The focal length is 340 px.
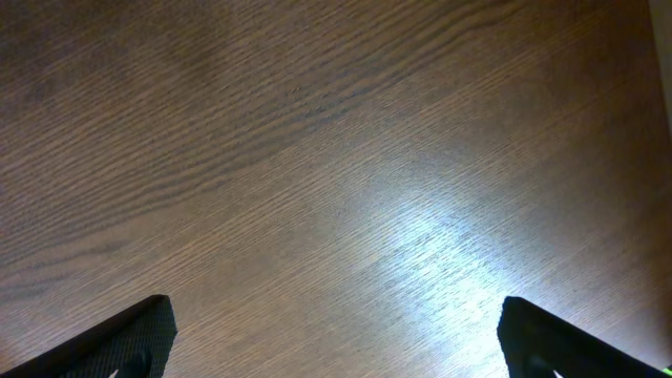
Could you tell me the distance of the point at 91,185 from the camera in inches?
7.56

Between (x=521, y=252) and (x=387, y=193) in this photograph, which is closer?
(x=387, y=193)

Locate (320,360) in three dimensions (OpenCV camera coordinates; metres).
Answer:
(-0.009, 0.130, 0.255)

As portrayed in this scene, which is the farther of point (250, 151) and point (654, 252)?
point (654, 252)

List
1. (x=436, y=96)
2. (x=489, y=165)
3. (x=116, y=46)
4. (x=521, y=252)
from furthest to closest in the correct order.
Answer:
(x=521, y=252) → (x=489, y=165) → (x=436, y=96) → (x=116, y=46)

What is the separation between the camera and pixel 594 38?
0.747 ft

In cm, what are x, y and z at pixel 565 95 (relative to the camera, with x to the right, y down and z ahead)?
(16.2, -6.4, 23.5)

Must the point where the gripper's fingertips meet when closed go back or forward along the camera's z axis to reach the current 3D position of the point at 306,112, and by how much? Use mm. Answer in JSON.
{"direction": "forward", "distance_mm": 109}

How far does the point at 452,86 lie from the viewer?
21.7 cm

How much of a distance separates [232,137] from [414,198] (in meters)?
0.125

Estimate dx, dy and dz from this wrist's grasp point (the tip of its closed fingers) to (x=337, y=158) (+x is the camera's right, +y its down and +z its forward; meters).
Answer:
(0.003, -0.054, 0.121)

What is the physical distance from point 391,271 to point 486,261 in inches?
3.04

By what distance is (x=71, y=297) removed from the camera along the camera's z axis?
0.679 ft

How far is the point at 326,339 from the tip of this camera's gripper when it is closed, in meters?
0.175

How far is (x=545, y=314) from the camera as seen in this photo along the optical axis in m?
0.078

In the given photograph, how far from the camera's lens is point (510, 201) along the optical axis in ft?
0.818

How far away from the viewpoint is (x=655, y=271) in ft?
0.982

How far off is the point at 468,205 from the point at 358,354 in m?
0.140

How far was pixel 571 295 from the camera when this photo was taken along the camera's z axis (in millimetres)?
287

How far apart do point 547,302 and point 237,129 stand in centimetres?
28.3

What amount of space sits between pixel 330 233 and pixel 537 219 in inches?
6.33

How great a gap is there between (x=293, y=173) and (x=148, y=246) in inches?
3.90

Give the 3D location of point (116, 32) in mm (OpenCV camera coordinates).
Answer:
(-112, -81, 174)

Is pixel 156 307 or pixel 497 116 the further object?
pixel 497 116

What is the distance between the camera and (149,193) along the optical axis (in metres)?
0.199

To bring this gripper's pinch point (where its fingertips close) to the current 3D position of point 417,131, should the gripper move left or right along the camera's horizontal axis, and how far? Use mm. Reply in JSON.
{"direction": "right", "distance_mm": 55}

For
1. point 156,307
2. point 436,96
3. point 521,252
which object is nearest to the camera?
point 156,307
